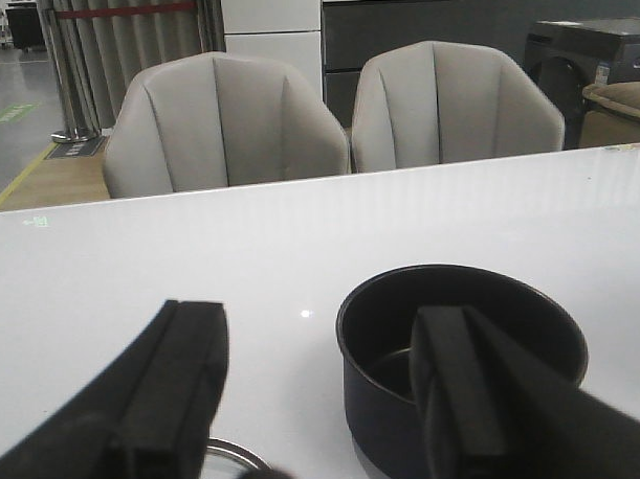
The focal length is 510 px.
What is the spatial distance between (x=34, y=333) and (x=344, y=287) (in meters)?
0.32

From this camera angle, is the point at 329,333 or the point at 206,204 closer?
the point at 329,333

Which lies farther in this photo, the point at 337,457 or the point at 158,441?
the point at 337,457

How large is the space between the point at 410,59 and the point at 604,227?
617 millimetres

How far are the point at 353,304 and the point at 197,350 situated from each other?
1.062 ft

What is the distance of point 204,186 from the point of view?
3.515 feet

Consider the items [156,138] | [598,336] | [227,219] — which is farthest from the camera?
[156,138]

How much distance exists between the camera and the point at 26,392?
45.0cm

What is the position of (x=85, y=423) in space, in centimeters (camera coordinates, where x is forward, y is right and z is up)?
(6.7, -3.0, -2.3)

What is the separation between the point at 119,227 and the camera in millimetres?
723

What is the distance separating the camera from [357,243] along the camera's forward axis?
66.5cm

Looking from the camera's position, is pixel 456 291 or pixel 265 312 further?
pixel 265 312

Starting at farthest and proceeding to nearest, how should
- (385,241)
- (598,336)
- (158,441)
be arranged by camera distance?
(385,241)
(598,336)
(158,441)

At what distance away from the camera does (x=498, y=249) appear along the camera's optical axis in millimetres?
640

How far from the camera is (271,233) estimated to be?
2.284 ft

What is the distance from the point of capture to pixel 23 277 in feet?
2.02

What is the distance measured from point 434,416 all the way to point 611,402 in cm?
40.4

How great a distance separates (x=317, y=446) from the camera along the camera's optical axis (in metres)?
0.39

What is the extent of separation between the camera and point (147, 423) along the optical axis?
2.83 inches

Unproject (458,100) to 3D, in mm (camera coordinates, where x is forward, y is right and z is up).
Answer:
(1147, 309, 311)

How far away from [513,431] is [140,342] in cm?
5.9

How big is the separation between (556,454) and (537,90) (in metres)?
1.18

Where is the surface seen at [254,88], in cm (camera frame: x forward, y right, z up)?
(105.3, -13.5, 31.1)
